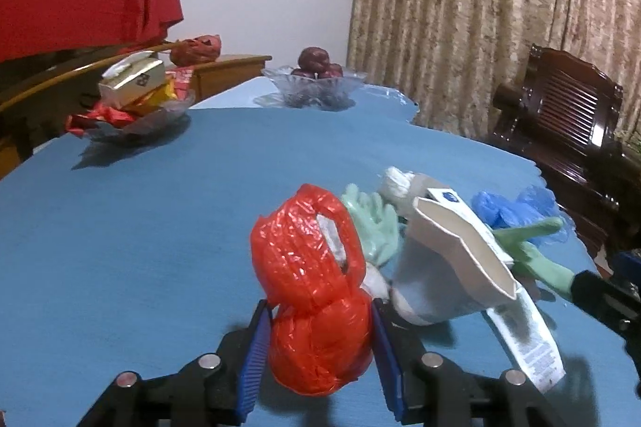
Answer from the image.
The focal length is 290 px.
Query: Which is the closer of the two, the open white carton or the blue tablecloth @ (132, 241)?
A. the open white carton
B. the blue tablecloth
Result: A
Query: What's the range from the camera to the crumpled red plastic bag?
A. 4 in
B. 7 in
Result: A
